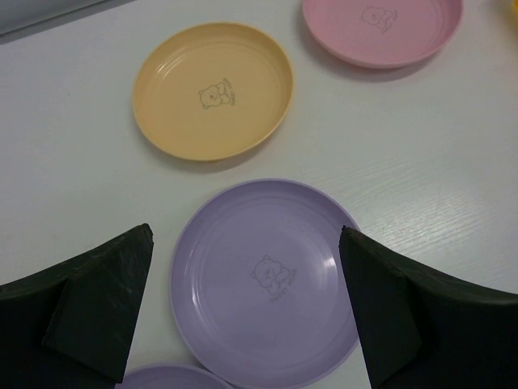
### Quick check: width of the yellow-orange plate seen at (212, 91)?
19.5 centimetres

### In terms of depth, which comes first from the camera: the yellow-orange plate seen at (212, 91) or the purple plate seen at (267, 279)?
The purple plate

